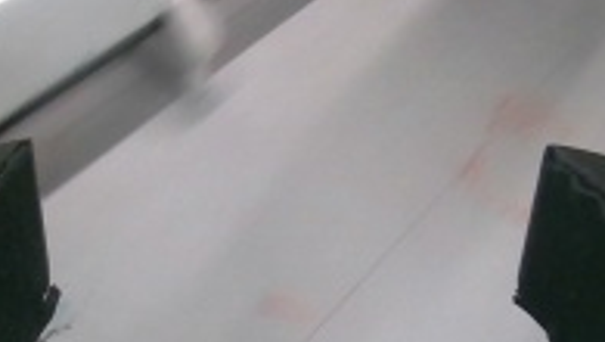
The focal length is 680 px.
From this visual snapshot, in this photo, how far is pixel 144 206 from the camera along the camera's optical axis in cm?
18.6

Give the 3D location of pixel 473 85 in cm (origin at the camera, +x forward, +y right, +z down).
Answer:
(24.0, 5.7, -2.8)

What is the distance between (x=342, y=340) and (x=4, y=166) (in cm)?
10.6

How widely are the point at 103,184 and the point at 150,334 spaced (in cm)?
4.7

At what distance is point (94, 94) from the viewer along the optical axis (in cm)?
20.5

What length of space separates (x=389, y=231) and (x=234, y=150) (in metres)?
0.05

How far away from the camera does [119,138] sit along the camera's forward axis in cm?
19.7

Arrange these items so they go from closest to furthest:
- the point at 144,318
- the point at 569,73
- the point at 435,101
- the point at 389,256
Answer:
the point at 144,318
the point at 389,256
the point at 435,101
the point at 569,73

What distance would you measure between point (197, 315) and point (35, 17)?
0.08 meters

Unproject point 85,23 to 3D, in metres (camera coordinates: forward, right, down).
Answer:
(0.174, -0.056, -0.038)

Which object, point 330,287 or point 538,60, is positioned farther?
point 538,60

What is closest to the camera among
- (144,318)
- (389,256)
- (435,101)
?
(144,318)

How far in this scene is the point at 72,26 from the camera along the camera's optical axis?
6.75 inches

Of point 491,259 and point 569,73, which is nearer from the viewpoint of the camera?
point 491,259

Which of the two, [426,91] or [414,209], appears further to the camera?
[426,91]

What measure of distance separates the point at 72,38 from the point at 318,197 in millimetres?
80

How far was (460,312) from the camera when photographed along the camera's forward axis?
0.19 metres

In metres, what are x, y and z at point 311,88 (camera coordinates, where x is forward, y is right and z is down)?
(0.224, 0.002, -0.026)

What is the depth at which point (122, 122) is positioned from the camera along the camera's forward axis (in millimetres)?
201

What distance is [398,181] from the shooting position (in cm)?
20.9

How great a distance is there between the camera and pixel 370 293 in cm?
18.4

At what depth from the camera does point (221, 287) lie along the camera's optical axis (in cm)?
17.6

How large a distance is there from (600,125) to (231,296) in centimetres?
14.5
